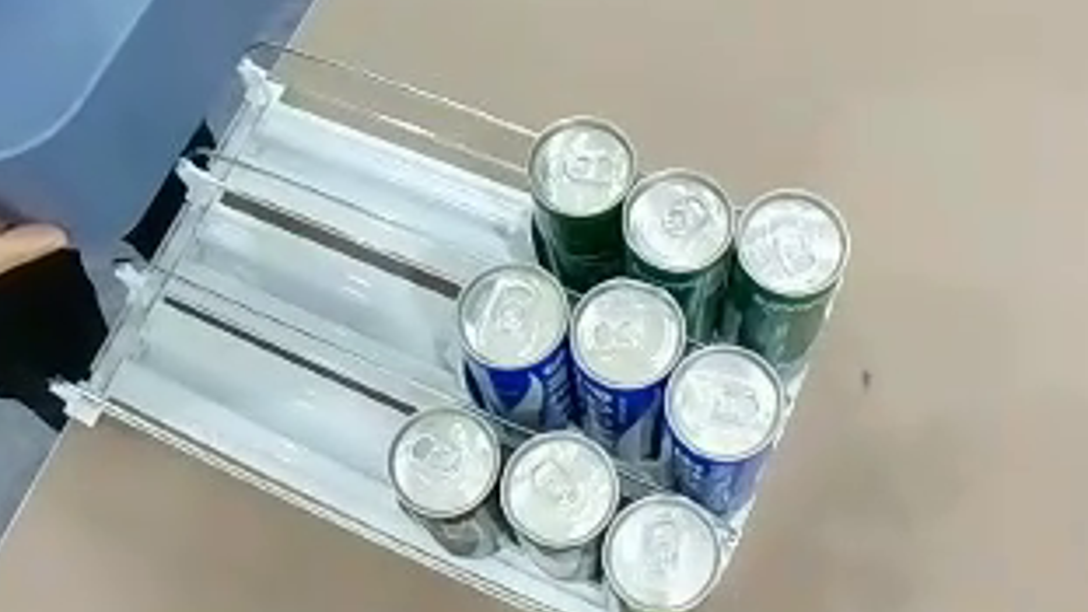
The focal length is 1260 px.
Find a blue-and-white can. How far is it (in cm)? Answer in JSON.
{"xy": [516, 302], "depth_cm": 56.1}
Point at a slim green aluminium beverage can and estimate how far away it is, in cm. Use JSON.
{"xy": [795, 246], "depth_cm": 54.5}
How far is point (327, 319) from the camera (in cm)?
72.2
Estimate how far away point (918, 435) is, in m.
0.64
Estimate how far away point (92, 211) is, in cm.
47.8
